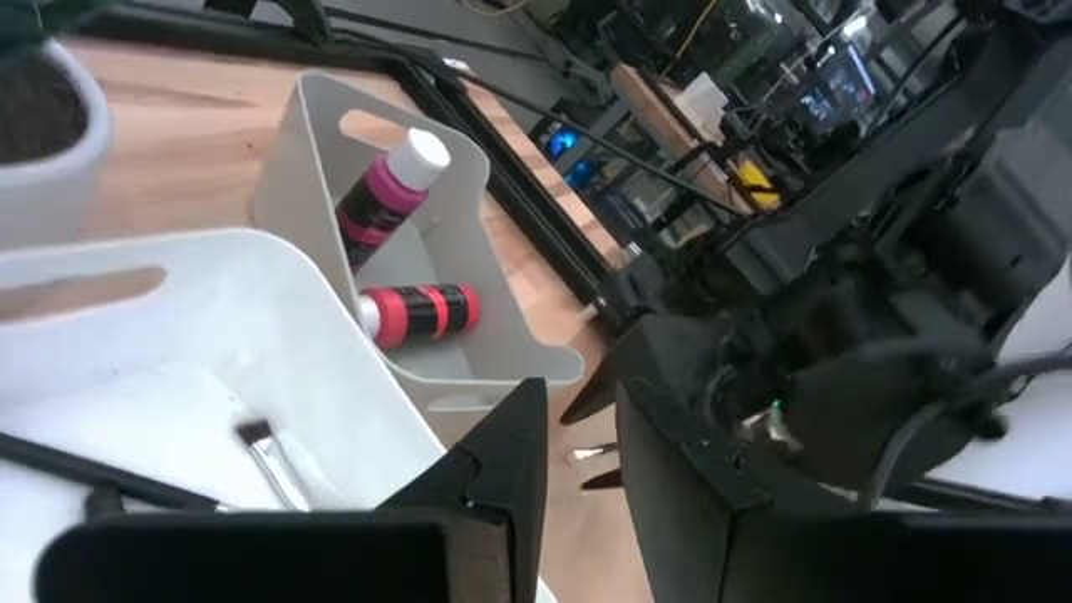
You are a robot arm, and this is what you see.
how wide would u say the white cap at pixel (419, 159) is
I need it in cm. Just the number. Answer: 3.3
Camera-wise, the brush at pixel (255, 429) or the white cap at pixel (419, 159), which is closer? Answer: brush
